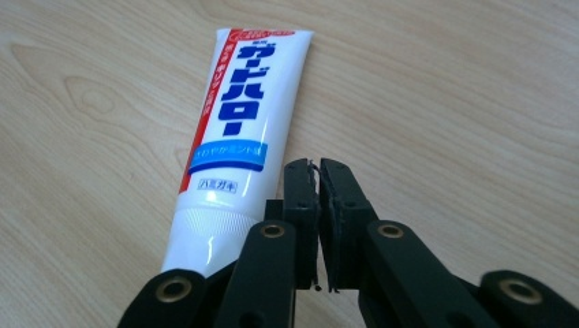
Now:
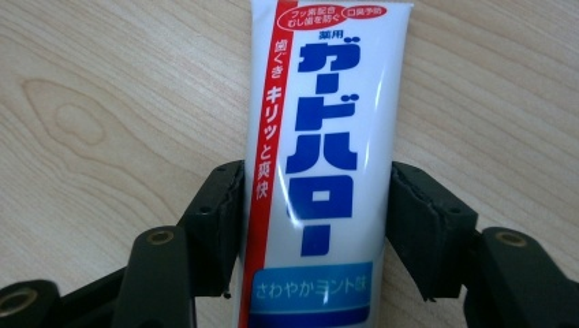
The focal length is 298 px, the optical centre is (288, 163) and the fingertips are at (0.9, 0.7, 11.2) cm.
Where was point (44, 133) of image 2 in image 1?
[72, 106]
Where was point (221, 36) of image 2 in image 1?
[197, 52]
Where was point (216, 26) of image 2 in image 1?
[195, 48]
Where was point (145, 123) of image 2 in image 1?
[143, 101]
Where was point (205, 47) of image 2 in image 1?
[187, 59]
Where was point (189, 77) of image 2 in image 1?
[175, 75]
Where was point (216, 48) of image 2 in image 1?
[193, 59]
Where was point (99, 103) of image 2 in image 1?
[113, 90]
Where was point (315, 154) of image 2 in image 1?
[239, 92]
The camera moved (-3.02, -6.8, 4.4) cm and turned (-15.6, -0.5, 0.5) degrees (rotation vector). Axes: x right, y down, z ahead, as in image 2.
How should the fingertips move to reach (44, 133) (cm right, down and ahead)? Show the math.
In image 1: (72, 106)
Lens distortion: small
With the camera's turn undone = (72, 106) rotated by (15.6, 0.5, -0.5) degrees = (55, 18)
Parallax in y = 18 − 133 = -115 px
Pixels from centre = 18 − 163 = -145 px
Depth = (focal length × move down − pixels from centre × move ahead) / parallax = (298 × (-6.8) − (-145) × 4.4) / (-115) = (-2026.4 − (-638)) / (-115) = -1388.4 / (-115) = 12.1 cm
Right of the camera ≈ -10.1 cm
Down from the camera ≈ -1.3 cm
From the fingertips = (right, down, depth) − fingertips = (-10.1, -1.3, 12.1) − (0.9, 0.7, 11.2) = (-11.0, -2.0, 0.9) cm
Between the fingers? no
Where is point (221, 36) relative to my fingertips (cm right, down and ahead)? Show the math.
In image 1: (197, 52)
Lens distortion: small
With the camera's turn undone = (197, 52) rotated by (15.6, 0.5, -0.5) degrees = (184, -52)
Parallax in y = -52 − 36 = -88 px
Pixels from centre = -52 − 163 = -215 px
Depth = (focal length × move down − pixels from centre × move ahead) / parallax = (298 × (-6.8) − (-215) × 4.4) / (-88) = (-2026.4 − (-946)) / (-88) = -1080.4 / (-88) = 12.3 cm
Right of the camera = (x − centre x) × depth / focal length = (221 − 288) × 12.3 / 298 = -2.8 cm
Down from the camera = (y − centre y) × depth / focal length = (36 − 163) × 12.3 / 298 = -5.2 cm
From the fingertips = (right, down, depth) − fingertips = (-2.8, -5.2, 12.3) − (0.9, 0.7, 11.2) = (-3.7, -5.9, 1.1) cm
Between the fingers? no
